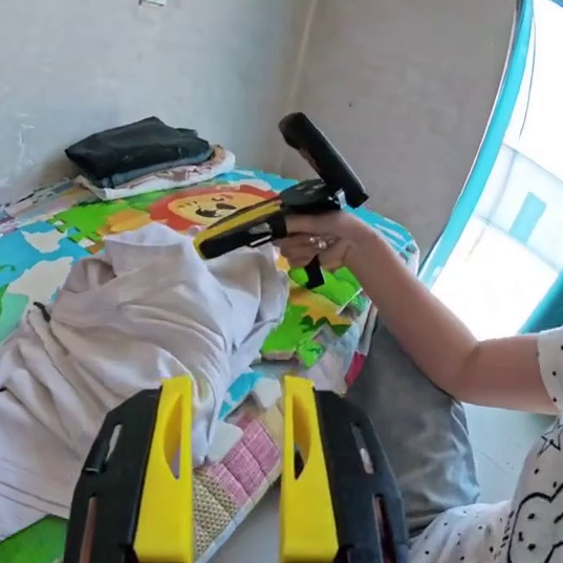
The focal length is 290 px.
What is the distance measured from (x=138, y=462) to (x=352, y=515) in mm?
60

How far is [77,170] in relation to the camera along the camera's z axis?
93.6 cm

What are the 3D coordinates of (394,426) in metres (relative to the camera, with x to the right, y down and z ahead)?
(0.216, 0.249, 0.474)

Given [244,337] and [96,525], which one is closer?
[96,525]

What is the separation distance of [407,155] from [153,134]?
1410mm

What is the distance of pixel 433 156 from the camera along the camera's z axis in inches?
62.62

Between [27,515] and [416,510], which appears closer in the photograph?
[27,515]

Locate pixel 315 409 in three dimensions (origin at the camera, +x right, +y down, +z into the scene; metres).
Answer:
(0.012, 0.042, 0.093)

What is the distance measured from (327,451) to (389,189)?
1.957 m

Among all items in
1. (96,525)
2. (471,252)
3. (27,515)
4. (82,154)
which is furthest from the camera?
(471,252)

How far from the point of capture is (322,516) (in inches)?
2.17

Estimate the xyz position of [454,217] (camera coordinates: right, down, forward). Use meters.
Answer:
(1.040, -0.443, 1.669)

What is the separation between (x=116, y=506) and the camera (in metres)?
0.050

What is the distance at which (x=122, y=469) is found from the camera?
0.061 metres

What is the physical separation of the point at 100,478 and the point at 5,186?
1.153m

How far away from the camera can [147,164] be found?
2.591 ft

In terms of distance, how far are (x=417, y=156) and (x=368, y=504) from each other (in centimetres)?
194.4

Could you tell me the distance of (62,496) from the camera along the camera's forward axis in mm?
154

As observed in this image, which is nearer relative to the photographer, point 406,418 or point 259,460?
point 259,460

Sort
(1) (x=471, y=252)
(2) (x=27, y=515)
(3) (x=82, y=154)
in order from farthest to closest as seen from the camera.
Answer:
(1) (x=471, y=252) → (3) (x=82, y=154) → (2) (x=27, y=515)

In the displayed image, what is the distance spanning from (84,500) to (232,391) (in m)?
0.256

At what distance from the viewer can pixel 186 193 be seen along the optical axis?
847 mm

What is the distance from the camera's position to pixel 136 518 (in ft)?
0.158
